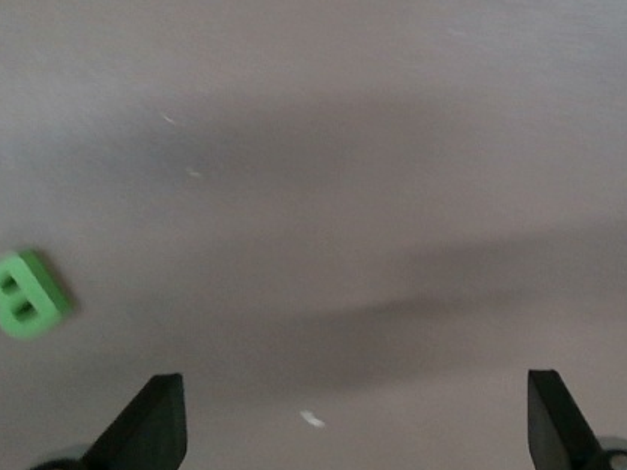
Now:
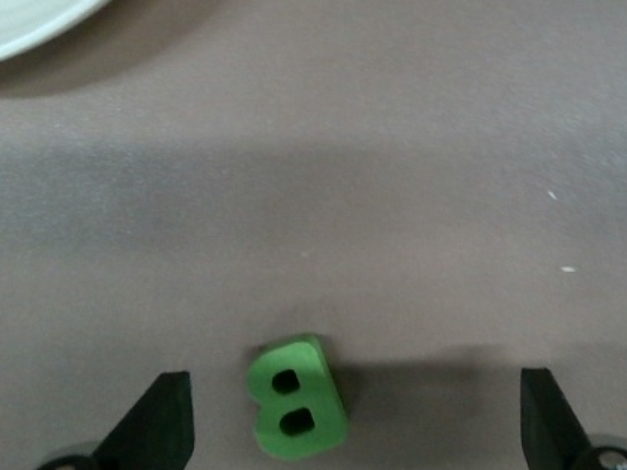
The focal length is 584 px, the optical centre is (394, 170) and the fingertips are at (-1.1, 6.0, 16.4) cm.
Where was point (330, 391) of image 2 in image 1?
[44, 287]
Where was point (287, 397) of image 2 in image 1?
[12, 294]
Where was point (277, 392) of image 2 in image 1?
[3, 291]
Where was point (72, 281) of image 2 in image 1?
out of view
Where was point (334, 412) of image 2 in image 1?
[48, 303]
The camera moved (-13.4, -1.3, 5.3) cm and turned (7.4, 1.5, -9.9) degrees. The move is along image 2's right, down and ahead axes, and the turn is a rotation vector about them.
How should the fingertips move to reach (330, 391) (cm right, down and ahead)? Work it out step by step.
Match in image 1: (44, 287)
Lens distortion: small
With the camera's turn undone = (44, 287) rotated by (-7.4, -1.5, 9.9) degrees = (-10, 303)
Shift in x = -10 - 330 = -340 px
Pixels from centre = -10 - 394 = -404 px
Depth = (focal length × move right - pixels from centre × move ahead) / shift = (584 × (-13.4) - (-404) × 5.3) / (-340) = (-7825.6 - (-2141.2)) / (-340) = -5684.4 / (-340) = 16.7 cm
Right of the camera = (x - centre x) × depth / focal length = (330 - 394) × 16.7 / 584 = -1.8 cm
Down from the camera = (y - centre y) × depth / focal length = (391 - 170) × 16.7 / 584 = 6.3 cm
From the fingertips = (right, down, depth) - fingertips = (-1.8, 6.3, 16.7) - (-1.1, 6.0, 16.4) = (-0.7, 0.3, 0.3) cm
Between the fingers? yes
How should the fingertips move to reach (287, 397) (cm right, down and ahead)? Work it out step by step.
Match in image 1: (12, 294)
Lens distortion: small
With the camera's turn undone = (12, 294) rotated by (-7.4, -1.5, 9.9) degrees = (-45, 305)
Shift in x = -45 - 287 = -332 px
Pixels from centre = -45 - 394 = -439 px
Depth = (focal length × move right - pixels from centre × move ahead) / shift = (584 × (-13.4) - (-439) × 5.3) / (-332) = (-7825.6 - (-2326.7)) / (-332) = -5498.9 / (-332) = 16.6 cm
Right of the camera = (x - centre x) × depth / focal length = (287 - 394) × 16.6 / 584 = -3.0 cm
Down from the camera = (y - centre y) × depth / focal length = (397 - 170) × 16.6 / 584 = 6.5 cm
From the fingertips = (right, down, depth) - fingertips = (-3.0, 6.5, 16.6) - (-1.1, 6.0, 16.4) = (-1.9, 0.5, 0.2) cm
Between the fingers? yes
